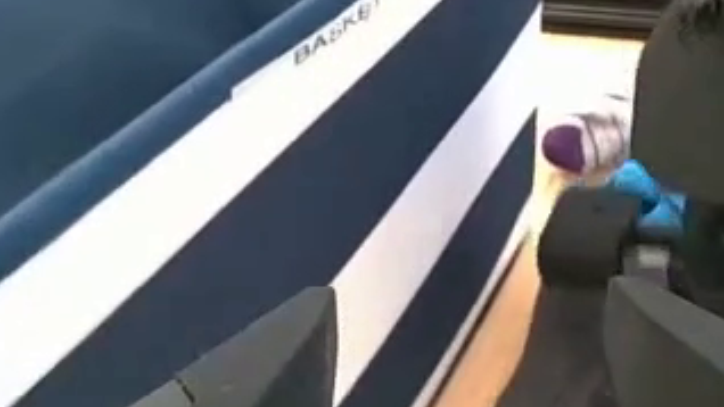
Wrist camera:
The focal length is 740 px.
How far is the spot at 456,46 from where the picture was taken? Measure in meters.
~0.32 meters

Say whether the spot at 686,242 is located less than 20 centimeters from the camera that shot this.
no

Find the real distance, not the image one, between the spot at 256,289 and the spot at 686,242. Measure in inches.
~6 inches

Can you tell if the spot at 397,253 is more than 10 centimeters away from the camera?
yes

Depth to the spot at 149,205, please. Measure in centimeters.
~19 centimeters

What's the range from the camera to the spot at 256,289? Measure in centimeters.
~24 centimeters

